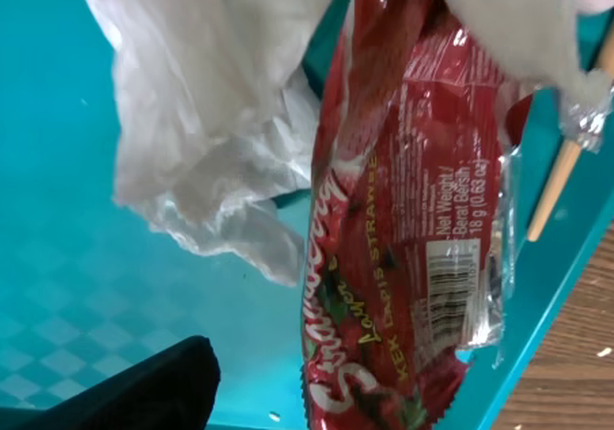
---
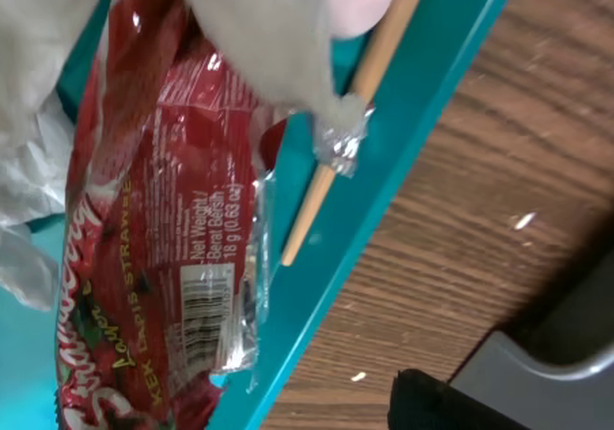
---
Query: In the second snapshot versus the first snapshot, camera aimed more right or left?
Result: right
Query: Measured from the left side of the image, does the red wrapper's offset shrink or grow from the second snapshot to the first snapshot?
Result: grow
